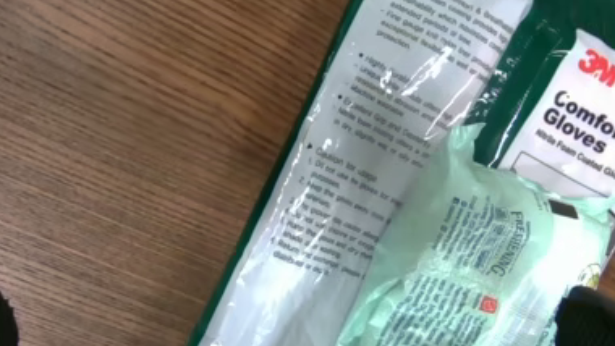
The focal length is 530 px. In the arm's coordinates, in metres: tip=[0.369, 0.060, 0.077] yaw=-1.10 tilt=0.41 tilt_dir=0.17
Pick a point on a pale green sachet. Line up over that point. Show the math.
Pale green sachet: at (491, 244)
Where the gripper would land: (254, 214)
Gap right in the image ~ 0.065 m
Gap up in the image ~ 0.000 m
Image right, in the arm's axes = (cos(yaw), sin(yaw)) = (cos(-1.10), sin(-1.10)) = (0.454, -0.891)
Image up, in the arm's axes = (-sin(yaw), cos(yaw)) = (0.891, 0.454)
Move = gap right * image right + gap up * image up = 0.065 * (0.454, -0.891) + 0.000 * (0.891, 0.454) = (0.030, -0.058) m
Goal = tip + move = (0.369, 0.060) + (0.030, -0.058) = (0.399, 0.002) m
Length of the move = sqrt(0.030**2 + (-0.058)**2) = 0.065 m
Lined up before moving (within 0.02 m)? 0.065 >= 0.02, so no
